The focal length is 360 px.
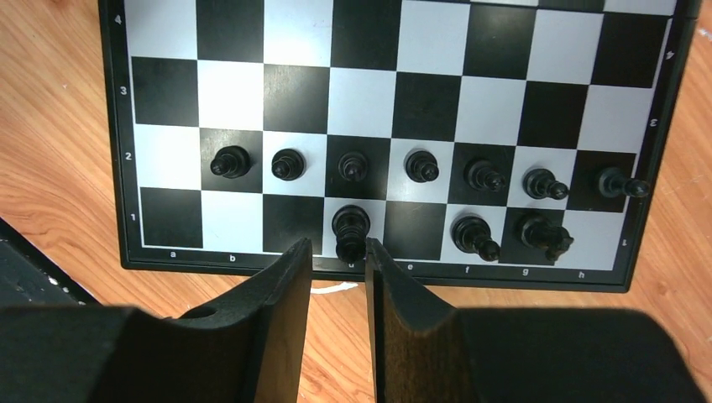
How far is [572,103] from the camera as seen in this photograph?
17.5 cm

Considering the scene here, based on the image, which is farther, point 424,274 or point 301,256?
point 424,274

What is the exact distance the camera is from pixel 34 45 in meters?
0.182

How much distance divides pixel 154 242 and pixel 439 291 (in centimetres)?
16.1

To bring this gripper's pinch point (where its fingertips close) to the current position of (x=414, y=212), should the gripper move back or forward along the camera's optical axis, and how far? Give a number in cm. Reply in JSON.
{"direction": "forward", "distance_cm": 3.7}

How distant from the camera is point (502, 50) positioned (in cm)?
16.9

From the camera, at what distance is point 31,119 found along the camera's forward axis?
0.623 ft

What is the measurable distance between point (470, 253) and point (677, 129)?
132 millimetres

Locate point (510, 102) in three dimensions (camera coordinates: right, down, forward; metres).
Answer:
(0.076, -0.047, 0.174)

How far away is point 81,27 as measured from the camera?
0.591 feet

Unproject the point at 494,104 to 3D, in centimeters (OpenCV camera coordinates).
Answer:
(6.9, -4.6, 17.4)

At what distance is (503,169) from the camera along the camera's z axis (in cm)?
18.2

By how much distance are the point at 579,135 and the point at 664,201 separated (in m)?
0.077

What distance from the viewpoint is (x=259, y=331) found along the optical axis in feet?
0.216

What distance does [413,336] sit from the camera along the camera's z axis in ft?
0.138

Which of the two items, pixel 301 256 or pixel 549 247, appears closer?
pixel 301 256

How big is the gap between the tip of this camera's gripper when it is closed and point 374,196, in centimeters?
4.4

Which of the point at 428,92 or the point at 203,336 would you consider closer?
the point at 203,336

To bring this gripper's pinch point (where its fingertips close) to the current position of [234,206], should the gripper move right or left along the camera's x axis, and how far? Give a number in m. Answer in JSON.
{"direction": "left", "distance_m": 0.055}

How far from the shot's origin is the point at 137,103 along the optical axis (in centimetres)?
17.3

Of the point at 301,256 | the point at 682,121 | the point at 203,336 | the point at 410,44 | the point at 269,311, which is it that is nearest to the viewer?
the point at 203,336

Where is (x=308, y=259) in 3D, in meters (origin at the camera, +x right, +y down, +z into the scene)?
(-0.016, 0.021, 0.127)

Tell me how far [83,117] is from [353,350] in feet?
0.661

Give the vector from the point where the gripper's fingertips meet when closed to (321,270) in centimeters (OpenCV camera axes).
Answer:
(-1.1, 1.9, 4.5)

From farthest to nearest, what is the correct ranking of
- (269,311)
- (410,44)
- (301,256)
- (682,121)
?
1. (682,121)
2. (410,44)
3. (301,256)
4. (269,311)

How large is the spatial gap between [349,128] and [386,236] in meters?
0.058

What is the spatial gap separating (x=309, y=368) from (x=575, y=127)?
0.203 meters
